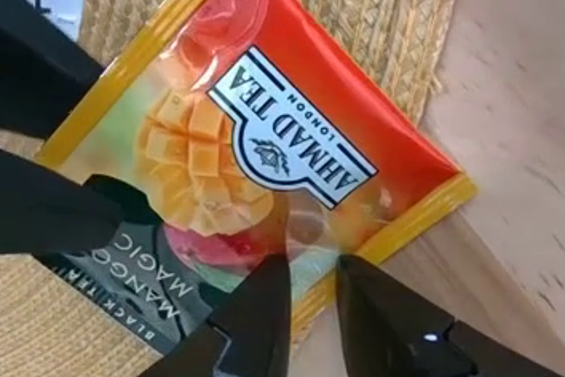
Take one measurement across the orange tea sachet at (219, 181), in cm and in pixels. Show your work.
Physical size ≈ 6.4 cm
Endpoints: (111, 64), (329, 300)
Size in the image = √((329 - 111)² + (300 - 64)²) = 321 px
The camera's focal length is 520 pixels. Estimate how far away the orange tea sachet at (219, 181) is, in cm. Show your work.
Depth = focal length × physical size / size in the image = 520 × 6.4 / 321 = 10.4 cm
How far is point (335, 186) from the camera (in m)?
0.102
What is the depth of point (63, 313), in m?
0.143
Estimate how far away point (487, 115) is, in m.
0.097
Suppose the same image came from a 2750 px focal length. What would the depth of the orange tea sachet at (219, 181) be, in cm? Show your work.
Depth = focal length × physical size / size in the image = 2750 × 6.4 / 321 = 54.8 cm
